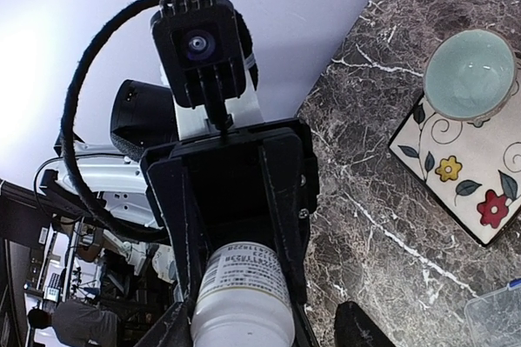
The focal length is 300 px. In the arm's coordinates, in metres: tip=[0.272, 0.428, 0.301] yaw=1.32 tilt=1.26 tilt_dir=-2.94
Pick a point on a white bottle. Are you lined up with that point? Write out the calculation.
White bottle: pixel (243, 325)
Where the gripper would land, going straight down: (264, 317)
Offset right in the picture ≈ 0.017 m, ignoring height (the point only appears left of the landing spot because of the viewpoint)
Offset up in the picture ≈ -0.004 m
Picture right, in the arm's axes = (cos(yaw), sin(yaw)) = (cos(1.32), sin(1.32)) = (0.248, 0.969)
Picture up, in the arm's axes = (-sin(yaw), cos(yaw)) = (-0.969, 0.248)
Move = offset right × picture right + offset up × picture up = 0.017 × (0.248, 0.969) + (-0.004) × (-0.969, 0.248) = (0.008, 0.015) m
New position = tip + move = (0.272, 0.428) + (0.008, 0.015) = (0.280, 0.443) m
Length of the move = √(0.008² + 0.015²) = 0.017 m
Lined up (within 0.02 m)? 0.017 < 0.02, so yes
